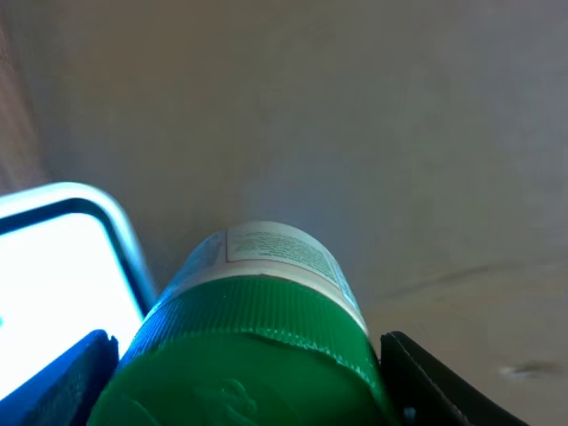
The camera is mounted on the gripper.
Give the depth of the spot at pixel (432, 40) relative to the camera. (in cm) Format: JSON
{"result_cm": 17}
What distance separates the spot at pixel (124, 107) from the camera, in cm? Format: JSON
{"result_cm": 23}
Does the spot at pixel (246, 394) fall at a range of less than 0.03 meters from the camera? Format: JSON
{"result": false}
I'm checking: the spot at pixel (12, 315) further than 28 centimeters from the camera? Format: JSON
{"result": false}
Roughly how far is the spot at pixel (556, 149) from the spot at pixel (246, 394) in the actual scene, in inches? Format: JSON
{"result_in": 6}
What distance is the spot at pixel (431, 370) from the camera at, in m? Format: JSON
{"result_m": 0.07}
